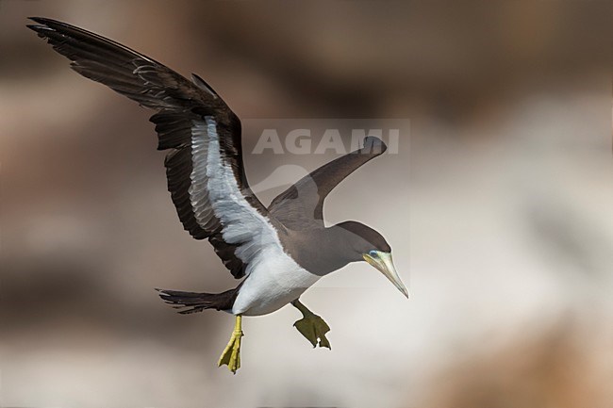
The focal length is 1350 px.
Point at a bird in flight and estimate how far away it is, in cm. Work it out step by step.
Position in the image: (228, 195)
Endpoints: (39, 17), (327, 345)
Size in the image = √((327 - 39)² + (345 - 17)²) = 436 px
Physical size ≈ 85.0 cm
Depth = focal length × physical size / size in the image = 1350 × 85.0 / 436 = 263.2 cm
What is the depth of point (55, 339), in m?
2.916
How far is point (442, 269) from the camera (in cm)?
283.7
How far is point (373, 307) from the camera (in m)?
2.815
